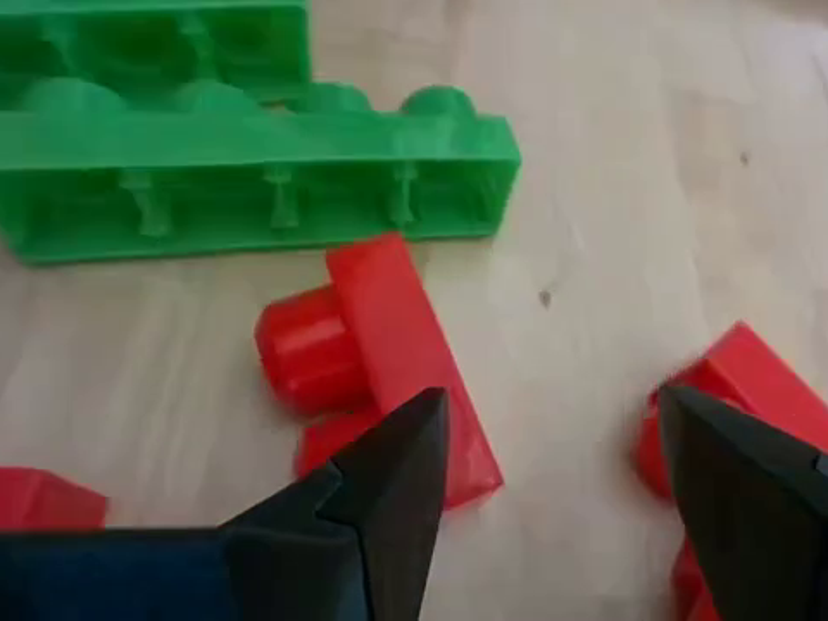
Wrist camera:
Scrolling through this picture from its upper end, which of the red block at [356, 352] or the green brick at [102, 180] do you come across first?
the green brick
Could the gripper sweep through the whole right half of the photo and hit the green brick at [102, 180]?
no
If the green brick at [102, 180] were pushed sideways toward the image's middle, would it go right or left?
right
